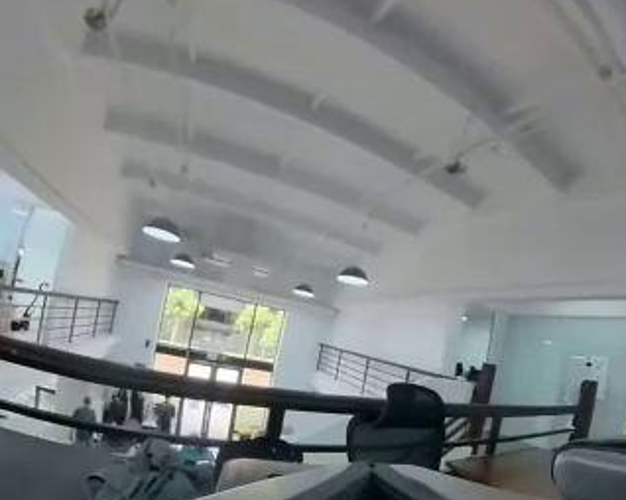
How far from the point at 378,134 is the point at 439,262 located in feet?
7.82

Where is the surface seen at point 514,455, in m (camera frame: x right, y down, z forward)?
(1.249, 1.259, 1.288)

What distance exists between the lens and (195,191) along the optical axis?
17.564 feet

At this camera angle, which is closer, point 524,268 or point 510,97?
point 510,97

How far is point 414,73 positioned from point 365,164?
1.94 m

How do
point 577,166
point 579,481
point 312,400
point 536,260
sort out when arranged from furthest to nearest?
point 536,260, point 577,166, point 312,400, point 579,481

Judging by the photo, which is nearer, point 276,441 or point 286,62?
point 276,441

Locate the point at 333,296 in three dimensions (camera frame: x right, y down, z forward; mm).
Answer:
(484, 1102, 7091)

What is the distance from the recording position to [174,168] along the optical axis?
5.02m

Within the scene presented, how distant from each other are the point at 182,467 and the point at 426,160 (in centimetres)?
415.4

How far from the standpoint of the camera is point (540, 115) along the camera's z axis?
91.58 inches

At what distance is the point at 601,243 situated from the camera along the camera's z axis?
245.0 centimetres

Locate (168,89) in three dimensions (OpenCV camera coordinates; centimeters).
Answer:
(-180.8, -202.3, 355.0)

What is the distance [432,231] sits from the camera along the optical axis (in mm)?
5236

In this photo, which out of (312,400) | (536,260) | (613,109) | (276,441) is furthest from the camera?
(536,260)

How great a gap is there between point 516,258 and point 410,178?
6.194 feet

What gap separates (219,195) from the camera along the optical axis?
5480mm

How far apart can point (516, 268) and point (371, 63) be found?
303.4 cm

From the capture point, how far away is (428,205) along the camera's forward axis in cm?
477.5

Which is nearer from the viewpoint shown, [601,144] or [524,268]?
[601,144]

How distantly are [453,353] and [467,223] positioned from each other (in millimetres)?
2168

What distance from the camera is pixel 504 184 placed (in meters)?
3.60

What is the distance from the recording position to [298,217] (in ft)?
19.26
